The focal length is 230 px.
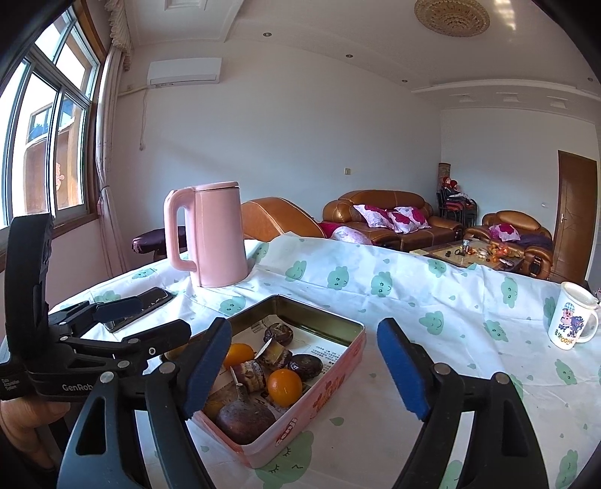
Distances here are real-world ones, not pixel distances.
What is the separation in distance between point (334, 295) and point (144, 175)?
2354 millimetres

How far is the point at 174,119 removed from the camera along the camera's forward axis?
70.49 inches

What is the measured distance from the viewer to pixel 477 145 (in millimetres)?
3032

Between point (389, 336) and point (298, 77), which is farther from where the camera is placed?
point (298, 77)

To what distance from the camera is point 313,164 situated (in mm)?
2682

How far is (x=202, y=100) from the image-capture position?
1.855 meters

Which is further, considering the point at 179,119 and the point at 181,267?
the point at 179,119

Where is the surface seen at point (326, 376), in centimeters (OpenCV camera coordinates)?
(2.1, 10.7, 19.1)

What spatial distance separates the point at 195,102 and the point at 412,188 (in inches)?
140.12

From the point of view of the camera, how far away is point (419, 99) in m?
3.194

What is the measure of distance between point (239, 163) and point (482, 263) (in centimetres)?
254.2

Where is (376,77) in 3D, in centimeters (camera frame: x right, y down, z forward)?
(116.3, -289.3, 268.8)

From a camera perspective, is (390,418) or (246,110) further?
(246,110)

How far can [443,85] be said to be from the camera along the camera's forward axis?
97.99 inches

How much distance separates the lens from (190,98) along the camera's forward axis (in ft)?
5.852

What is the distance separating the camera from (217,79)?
5.824ft

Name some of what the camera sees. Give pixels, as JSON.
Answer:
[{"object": "wood-framed window", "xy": [49, 124]}, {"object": "round woven medallion", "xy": [452, 16]}, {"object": "brown wooden door", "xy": [577, 210]}]

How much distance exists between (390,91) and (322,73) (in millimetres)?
1344
